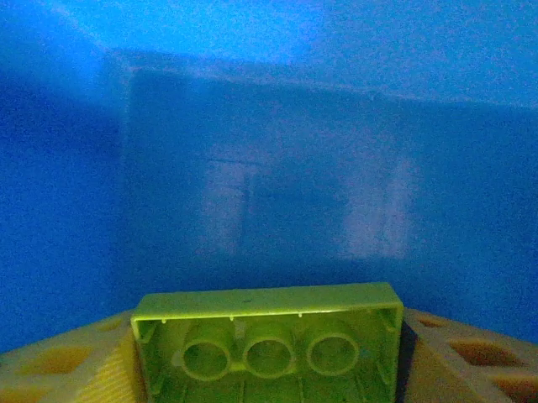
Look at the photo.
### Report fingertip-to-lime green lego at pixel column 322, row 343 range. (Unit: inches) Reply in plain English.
The lime green lego at pixel column 322, row 343 sits 0.6 inches from the gripper's fingertips.

